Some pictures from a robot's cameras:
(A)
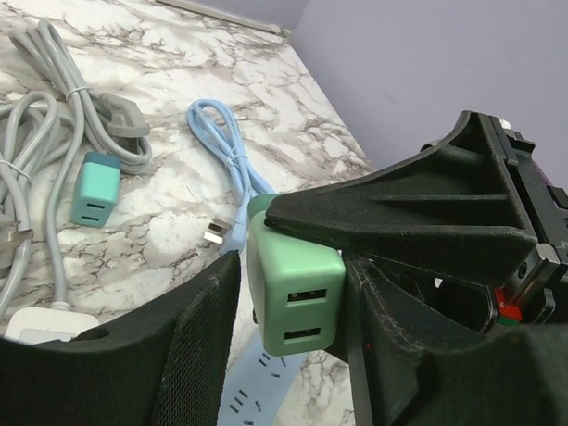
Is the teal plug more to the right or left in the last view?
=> left
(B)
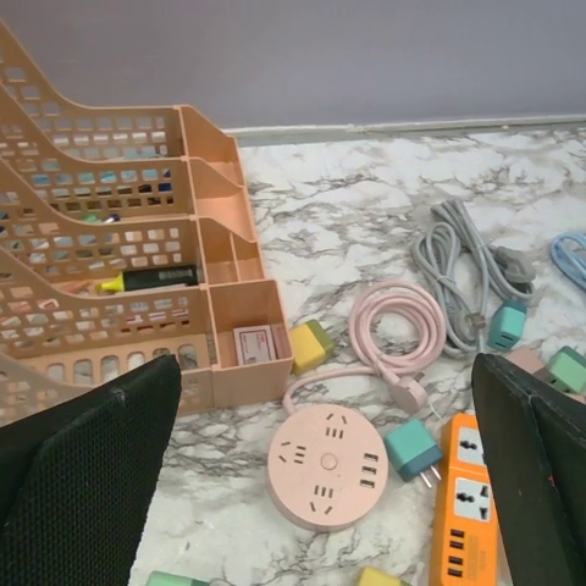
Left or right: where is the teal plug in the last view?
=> right
